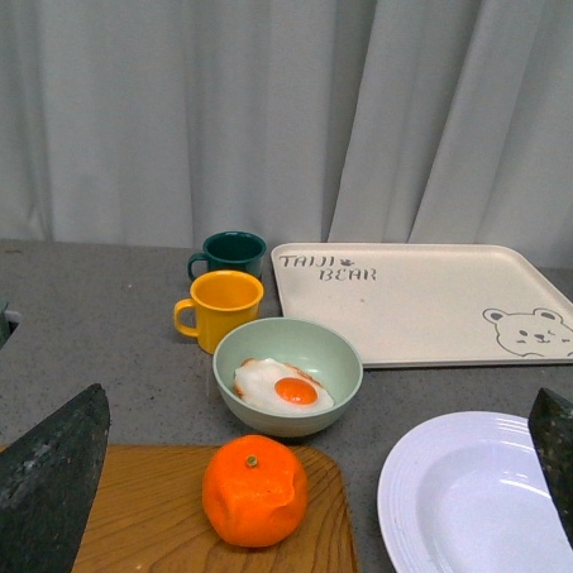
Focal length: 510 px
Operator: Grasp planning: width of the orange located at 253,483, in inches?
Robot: The orange located at 253,483: about 2.8in.
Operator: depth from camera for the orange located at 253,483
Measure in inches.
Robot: The orange located at 253,483 sits about 13.0in away.
